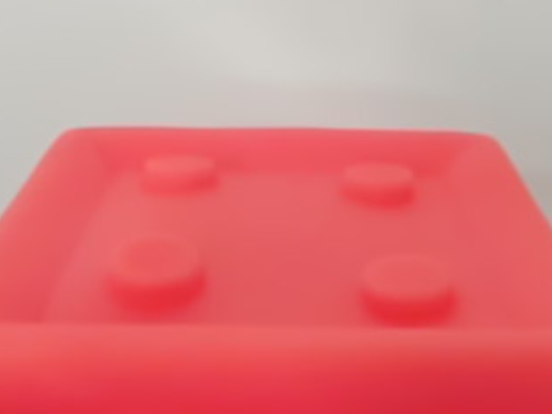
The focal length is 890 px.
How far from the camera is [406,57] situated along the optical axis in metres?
0.14

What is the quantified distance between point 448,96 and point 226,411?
0.09m

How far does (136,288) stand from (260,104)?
7.8 centimetres

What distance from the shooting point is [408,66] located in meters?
0.14

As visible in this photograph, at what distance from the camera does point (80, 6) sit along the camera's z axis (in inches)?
5.52

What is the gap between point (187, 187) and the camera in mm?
93

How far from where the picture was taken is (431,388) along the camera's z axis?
0.225ft

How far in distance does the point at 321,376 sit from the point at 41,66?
0.09 m

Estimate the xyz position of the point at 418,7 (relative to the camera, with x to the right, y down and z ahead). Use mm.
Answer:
(23, -32, 140)

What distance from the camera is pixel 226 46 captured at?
14.2 cm

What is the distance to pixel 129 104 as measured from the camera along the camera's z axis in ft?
0.48

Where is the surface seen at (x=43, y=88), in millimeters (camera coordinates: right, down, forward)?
(-38, -19, 145)

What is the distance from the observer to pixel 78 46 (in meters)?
0.14

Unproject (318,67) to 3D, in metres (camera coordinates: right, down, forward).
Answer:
(0.007, -0.023, 0.143)

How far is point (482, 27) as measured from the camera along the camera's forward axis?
14.1 cm
